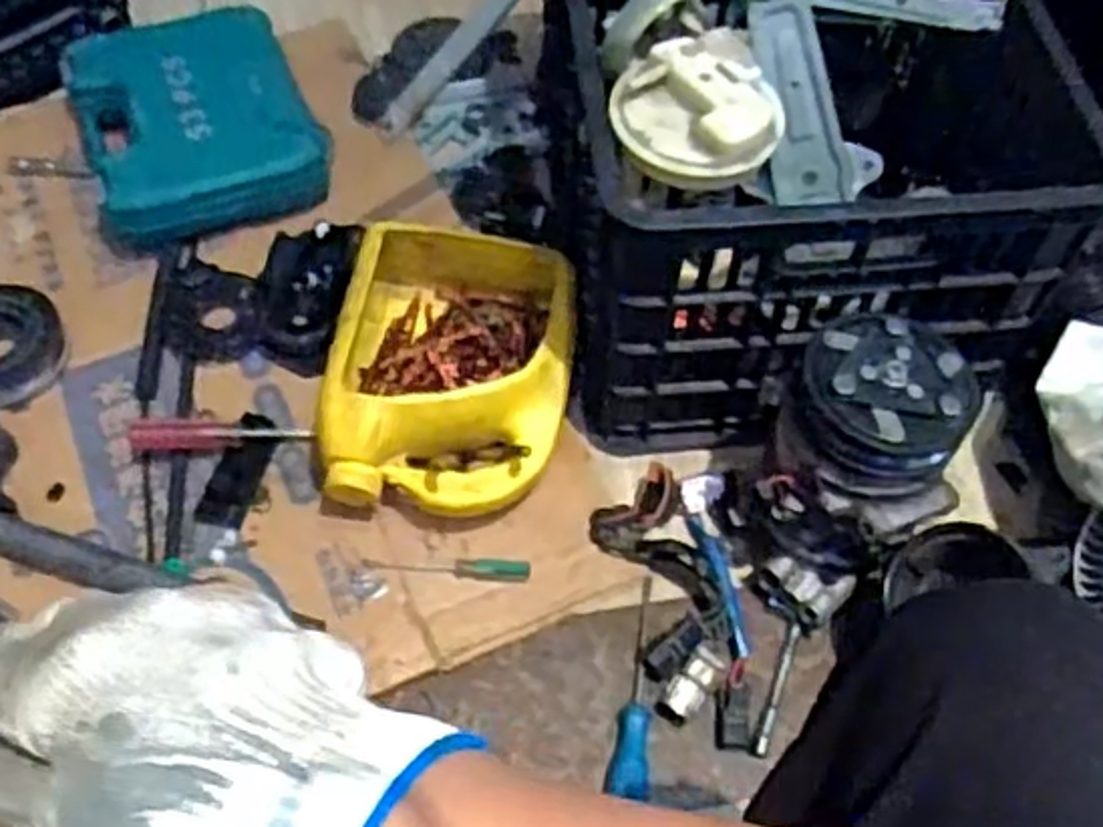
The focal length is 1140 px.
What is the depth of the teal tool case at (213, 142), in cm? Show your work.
Opposite edges: (85, 164), (310, 107)
Physical size across the line of sight ≈ 21.5 cm
Size in pixels = sqrt((310 - 85)^2 + (164 - 107)^2) = 232 px
Depth = focal length * physical size / size in pixels = 1140 * 21.5 / 232 = 105.6 cm
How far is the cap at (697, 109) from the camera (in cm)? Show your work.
Opposite edges: (608, 114), (784, 114)
Physical size across the line of sight ≈ 12.2 cm
Size in pixels = 784 - 608 = 176 px
Depth = focal length * physical size / size in pixels = 1140 * 12.2 / 176 = 79.0 cm
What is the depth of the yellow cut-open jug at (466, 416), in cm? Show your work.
Opposite edges: (443, 228), (443, 517)
Physical size across the line of sight ≈ 22.2 cm
Size in pixels = 517 - 228 = 289 px
Depth = focal length * physical size / size in pixels = 1140 * 22.2 / 289 = 87.6 cm
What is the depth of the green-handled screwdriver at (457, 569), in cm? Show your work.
Opposite edges: (365, 567), (531, 567)
Physical size across the line of sight ≈ 12.2 cm
Size in pixels = 531 - 365 = 166 px
Depth = focal length * physical size / size in pixels = 1140 * 12.2 / 166 = 83.8 cm
